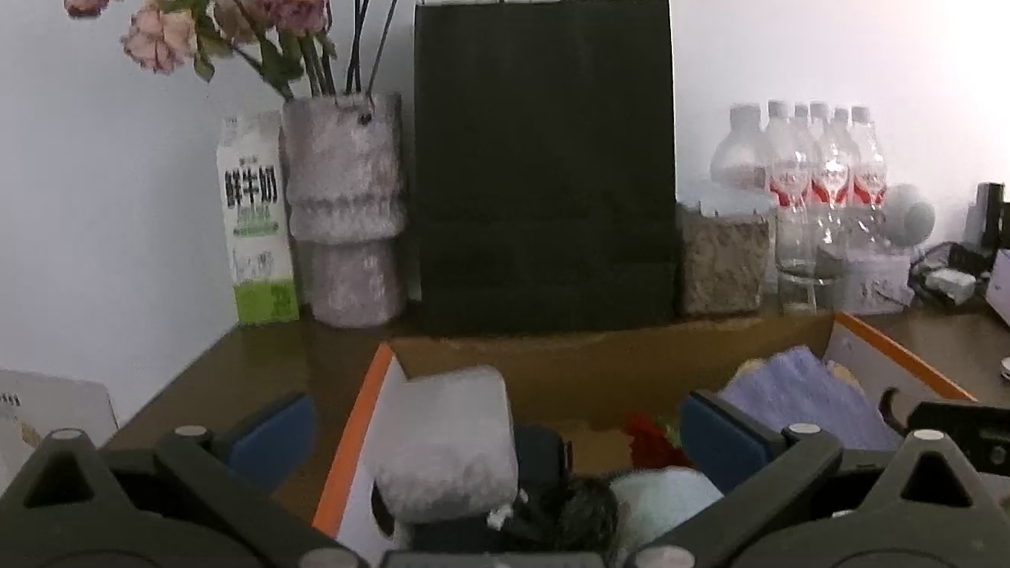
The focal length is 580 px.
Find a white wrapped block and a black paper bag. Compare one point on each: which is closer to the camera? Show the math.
White wrapped block: at (453, 443), depth ≈ 26.8 cm
Black paper bag: at (546, 163), depth ≈ 55.0 cm
Depths: 26.8 < 55.0
Closer: white wrapped block
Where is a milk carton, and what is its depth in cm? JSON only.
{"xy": [254, 219], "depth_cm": 59.0}
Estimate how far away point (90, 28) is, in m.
0.632
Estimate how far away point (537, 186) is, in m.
0.555
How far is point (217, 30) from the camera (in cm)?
53.6
